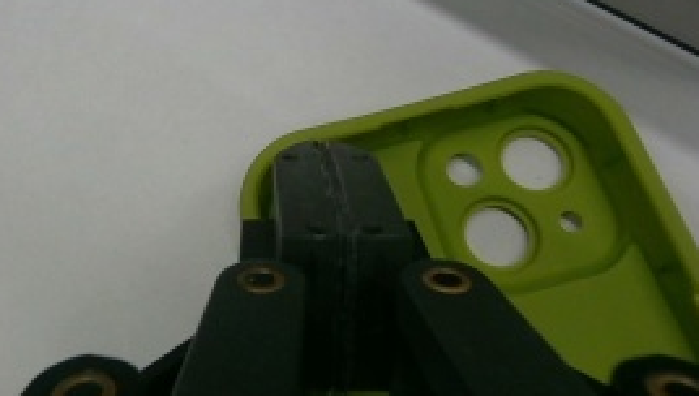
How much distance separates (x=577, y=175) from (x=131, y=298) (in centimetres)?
9.7

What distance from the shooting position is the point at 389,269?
0.258 ft

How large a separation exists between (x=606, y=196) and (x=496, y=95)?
0.031 m

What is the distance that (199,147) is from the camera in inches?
4.92

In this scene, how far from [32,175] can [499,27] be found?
115 millimetres

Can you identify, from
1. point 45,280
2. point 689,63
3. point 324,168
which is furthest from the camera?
point 689,63

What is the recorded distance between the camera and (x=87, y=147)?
0.124m

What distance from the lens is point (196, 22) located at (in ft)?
0.444

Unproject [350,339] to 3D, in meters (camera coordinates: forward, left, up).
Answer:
(0.080, 0.000, -0.019)

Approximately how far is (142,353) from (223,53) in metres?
0.071

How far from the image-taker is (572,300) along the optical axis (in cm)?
10.1

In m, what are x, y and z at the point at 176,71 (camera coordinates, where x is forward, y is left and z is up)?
(0.131, 0.042, 0.030)

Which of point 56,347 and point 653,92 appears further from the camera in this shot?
point 653,92

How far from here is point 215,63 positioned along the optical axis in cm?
13.2

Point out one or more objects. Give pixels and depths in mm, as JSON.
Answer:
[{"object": "green phone case", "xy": [556, 272], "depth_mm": 111}]

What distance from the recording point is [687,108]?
0.434ft

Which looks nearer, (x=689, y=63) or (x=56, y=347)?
(x=56, y=347)

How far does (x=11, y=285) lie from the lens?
11.4 centimetres
